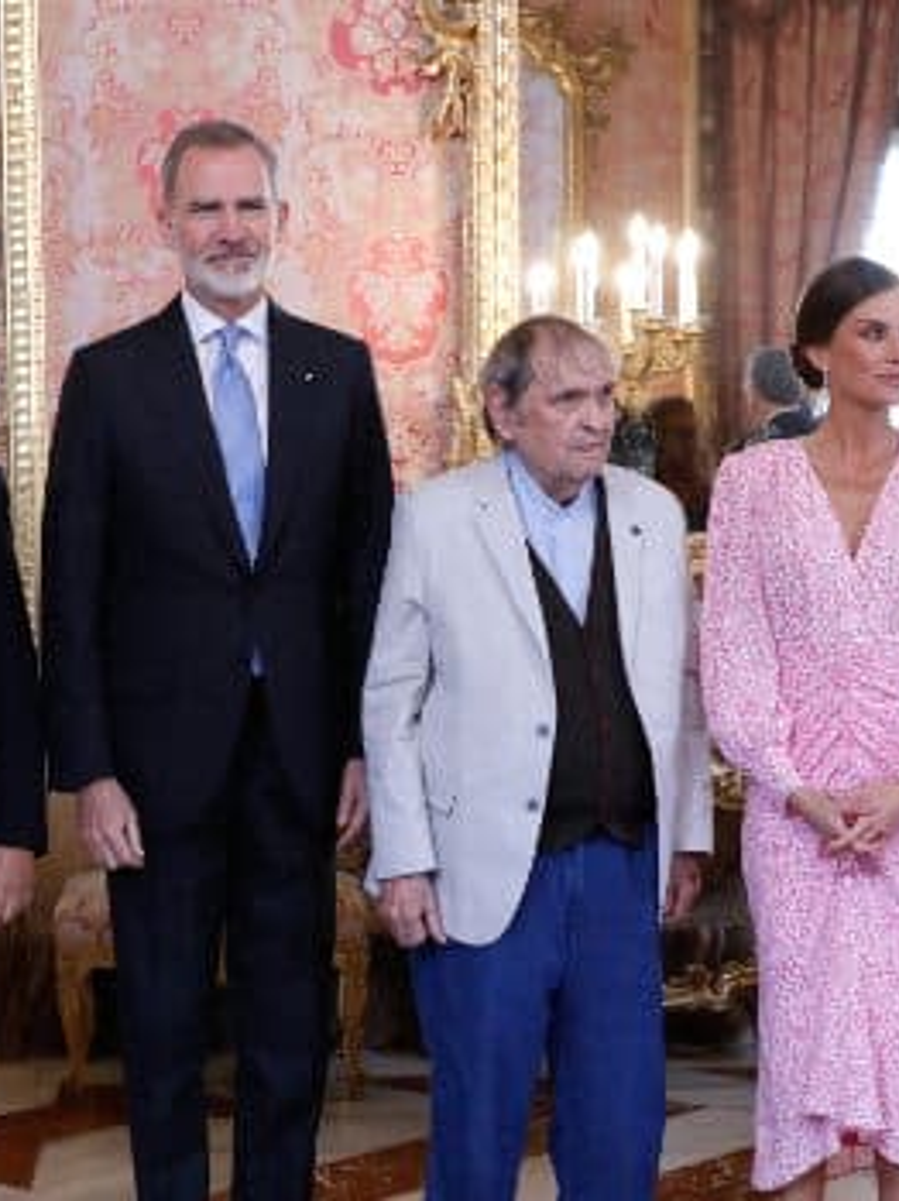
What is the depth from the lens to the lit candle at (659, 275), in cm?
456.2
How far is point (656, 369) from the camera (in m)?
4.570
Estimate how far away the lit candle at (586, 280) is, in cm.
456.6
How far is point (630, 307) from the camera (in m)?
4.570
